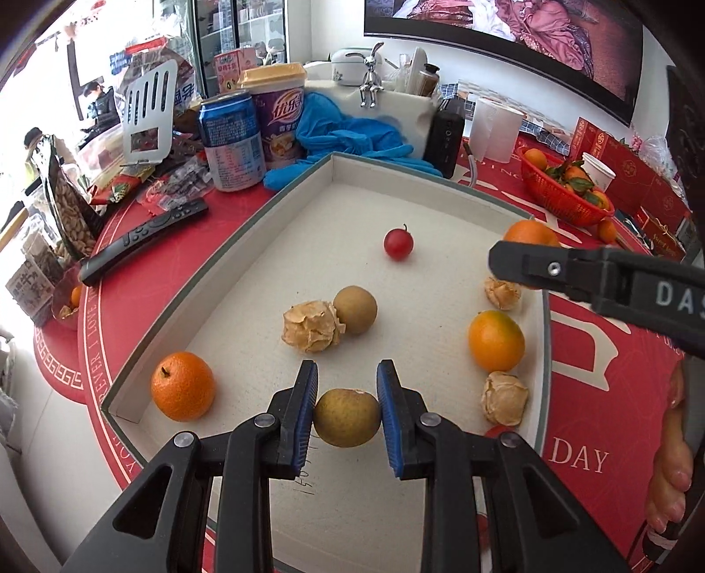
Distance (the tray at (282,207), pixel (142,268)): 5.7 inches
the tray at (282,207) camera depth: 7.8 inches
3D distance between pixel (128,408) and pixel (415,482): 6.2 inches
pixel (142,268) camera distance: 7.8 inches
pixel (217,268) vs pixel (128,408) farther: pixel (217,268)
